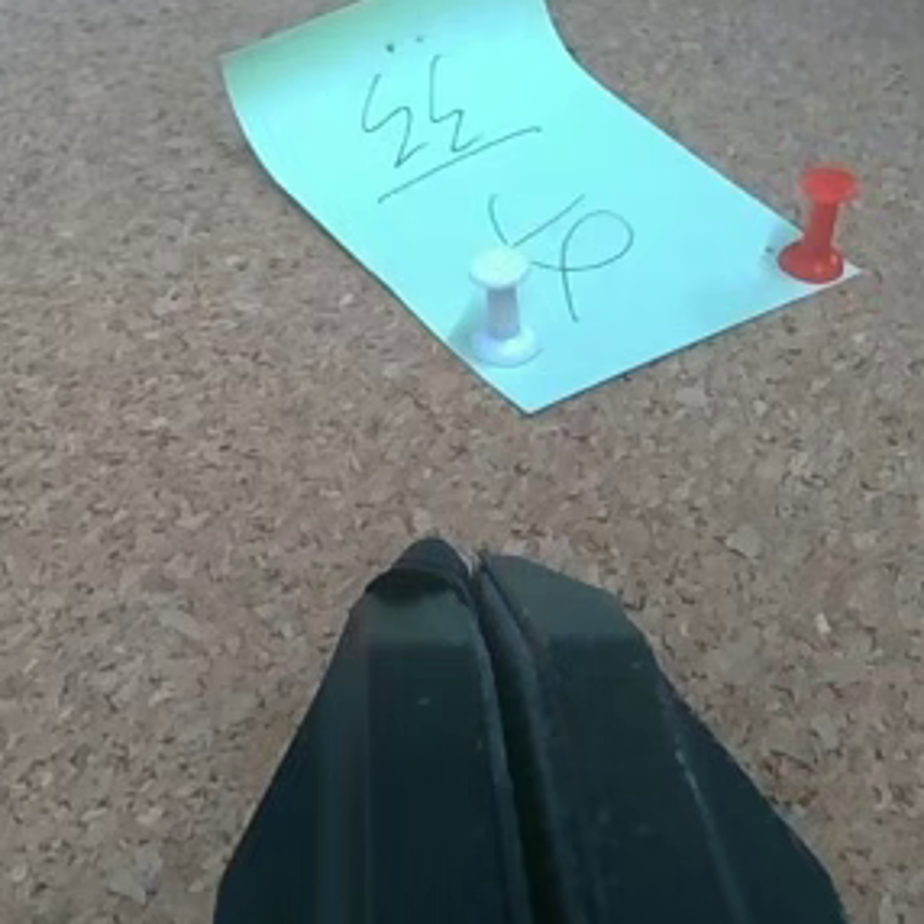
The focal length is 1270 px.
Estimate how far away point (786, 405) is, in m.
0.135
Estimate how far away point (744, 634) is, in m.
0.113
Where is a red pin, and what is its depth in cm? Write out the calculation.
Location: (819, 221)
Opposite edges: (809, 283), (827, 165)
Span in pixels = √((827 - 809)² + (283 - 165)²) = 119 px
True span ≈ 1.4 cm
Distance = focal length × true span / span in pixels = 1270 × 1.4 / 119 = 14.9 cm
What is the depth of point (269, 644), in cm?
11.4
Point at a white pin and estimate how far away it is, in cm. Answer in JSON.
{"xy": [502, 305], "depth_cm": 14.3}
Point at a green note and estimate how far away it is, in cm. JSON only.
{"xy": [515, 172], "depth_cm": 17.2}
